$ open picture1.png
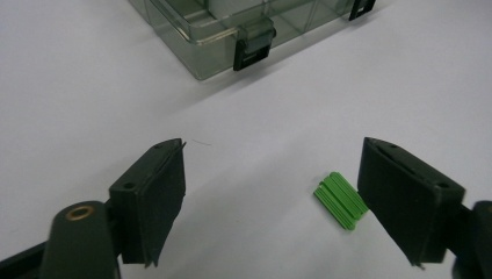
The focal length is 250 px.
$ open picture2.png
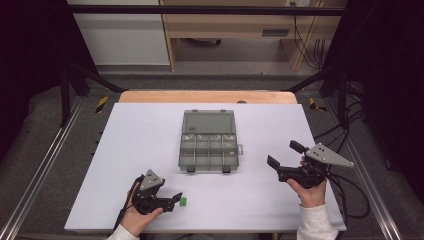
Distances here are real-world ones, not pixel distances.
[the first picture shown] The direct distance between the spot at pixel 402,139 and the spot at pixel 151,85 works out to 0.162 meters.
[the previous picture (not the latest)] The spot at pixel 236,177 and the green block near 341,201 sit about 0.056 meters from each other.
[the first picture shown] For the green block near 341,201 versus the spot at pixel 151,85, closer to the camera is the green block near 341,201.
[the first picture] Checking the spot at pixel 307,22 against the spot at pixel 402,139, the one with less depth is the spot at pixel 402,139.
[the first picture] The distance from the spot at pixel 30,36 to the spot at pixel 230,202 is 0.175 meters.
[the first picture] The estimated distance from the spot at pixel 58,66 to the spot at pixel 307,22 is 0.171 meters.
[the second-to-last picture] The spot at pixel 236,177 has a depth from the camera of 0.134 meters.
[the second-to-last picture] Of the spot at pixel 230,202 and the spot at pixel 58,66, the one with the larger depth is the spot at pixel 58,66.
